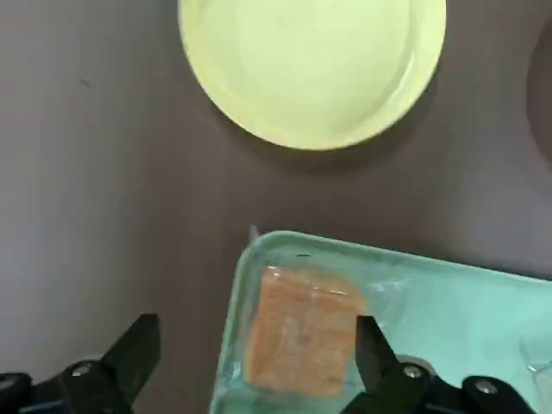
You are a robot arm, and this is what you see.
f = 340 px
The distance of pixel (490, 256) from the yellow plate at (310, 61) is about 210 mm.
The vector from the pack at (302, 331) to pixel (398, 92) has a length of 184 mm.
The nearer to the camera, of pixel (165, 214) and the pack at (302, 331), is the pack at (302, 331).
